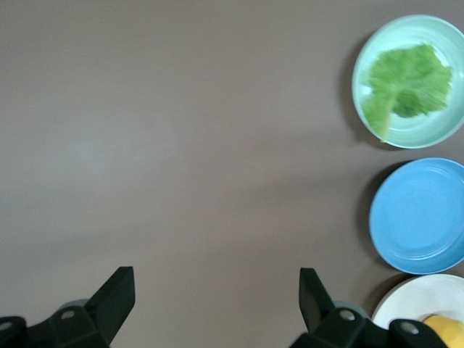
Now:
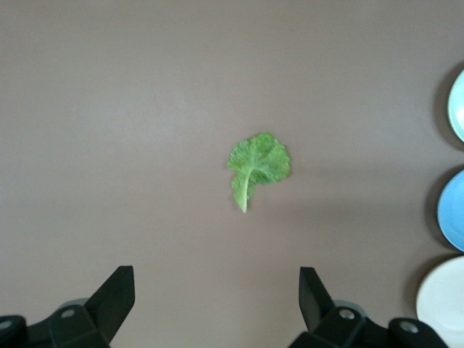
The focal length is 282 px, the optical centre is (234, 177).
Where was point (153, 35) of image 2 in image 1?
out of view
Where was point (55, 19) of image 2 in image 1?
out of view
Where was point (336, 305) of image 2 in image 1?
on the gripper
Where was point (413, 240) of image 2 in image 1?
[351, 269]
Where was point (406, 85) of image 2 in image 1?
[300, 80]
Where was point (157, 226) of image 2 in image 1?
hidden
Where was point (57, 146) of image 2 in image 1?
out of view
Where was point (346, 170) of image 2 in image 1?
[249, 202]
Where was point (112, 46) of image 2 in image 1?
out of view
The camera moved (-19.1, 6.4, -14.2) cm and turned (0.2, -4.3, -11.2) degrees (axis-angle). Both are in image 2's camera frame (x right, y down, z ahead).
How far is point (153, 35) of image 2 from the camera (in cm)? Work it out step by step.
Same point in image 1: out of view, so can't triangulate
Depth ~ 59.3 cm
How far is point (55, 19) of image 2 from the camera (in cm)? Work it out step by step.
Same point in image 1: out of view, so can't triangulate
Depth ~ 60.0 cm
